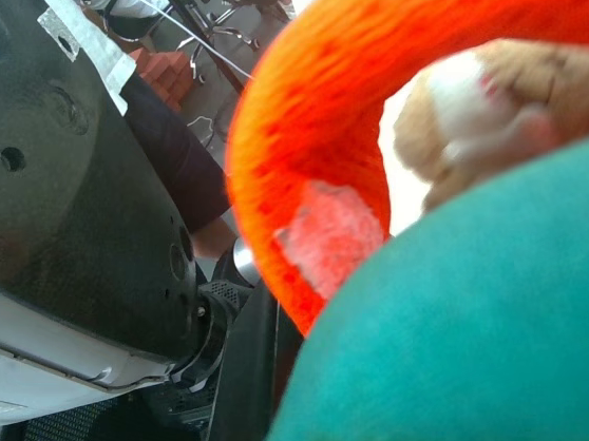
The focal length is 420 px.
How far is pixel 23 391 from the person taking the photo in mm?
171

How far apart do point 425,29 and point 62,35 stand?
0.672 ft

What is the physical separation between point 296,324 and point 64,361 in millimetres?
143

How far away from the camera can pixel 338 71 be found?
0.060 meters

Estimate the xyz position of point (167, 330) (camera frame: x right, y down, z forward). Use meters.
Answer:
(-0.068, 0.059, 0.224)

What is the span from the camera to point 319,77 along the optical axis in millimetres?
61

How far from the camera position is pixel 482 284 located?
49mm

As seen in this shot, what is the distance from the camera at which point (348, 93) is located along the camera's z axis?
2.42 inches

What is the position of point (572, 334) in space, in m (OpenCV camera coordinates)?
(0.031, 0.013, 0.045)

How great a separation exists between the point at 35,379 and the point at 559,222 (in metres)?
0.188

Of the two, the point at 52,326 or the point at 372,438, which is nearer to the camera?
the point at 372,438

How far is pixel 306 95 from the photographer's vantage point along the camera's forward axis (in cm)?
6.2

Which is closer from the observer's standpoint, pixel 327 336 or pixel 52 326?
pixel 327 336

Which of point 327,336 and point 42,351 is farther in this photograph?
point 42,351

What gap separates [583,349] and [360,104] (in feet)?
0.140

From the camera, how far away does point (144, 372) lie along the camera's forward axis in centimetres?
21.4

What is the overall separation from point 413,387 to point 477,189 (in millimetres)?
27

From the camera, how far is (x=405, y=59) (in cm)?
6.0

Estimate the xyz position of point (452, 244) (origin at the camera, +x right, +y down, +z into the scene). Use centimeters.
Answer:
(2.0, 0.3, 5.3)

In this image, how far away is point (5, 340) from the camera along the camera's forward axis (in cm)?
14.5
